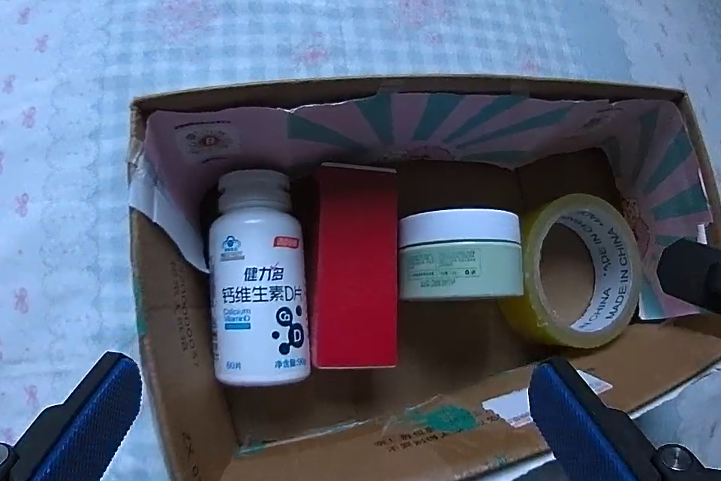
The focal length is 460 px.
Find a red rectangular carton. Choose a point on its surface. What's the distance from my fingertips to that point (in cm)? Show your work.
Where the fingertips would meet: at (335, 348), depth ≈ 13.1 cm
Red rectangular carton: at (356, 266), depth ≈ 22.4 cm
Forward = object depth − fingertip depth = 22.4 − 13.1 = 9.3 cm
Right of the fingertips ≈ 1.0 cm
Down from the fingertips ≈ -1.6 cm
Total distance = √(forward² + right² + down²) = √(9.3² + 1.0² + (-1.6)²) = 9.5 cm
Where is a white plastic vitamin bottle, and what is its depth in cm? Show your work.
Location: (261, 286)
Edge pixels: (252, 170), (263, 386)
Size in the image = √((263 − 252)² + (386 − 170)²) = 216 px
True size ≈ 10.4 cm
Depth = focal length × true size / size in the image = 460 × 10.4 / 216 = 22.1 cm
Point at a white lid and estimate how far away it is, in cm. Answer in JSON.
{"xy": [460, 226], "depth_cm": 21.4}
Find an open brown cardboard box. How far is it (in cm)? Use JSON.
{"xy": [216, 473], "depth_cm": 17.5}
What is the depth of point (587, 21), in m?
0.33
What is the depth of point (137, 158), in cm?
16.5
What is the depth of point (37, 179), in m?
0.24
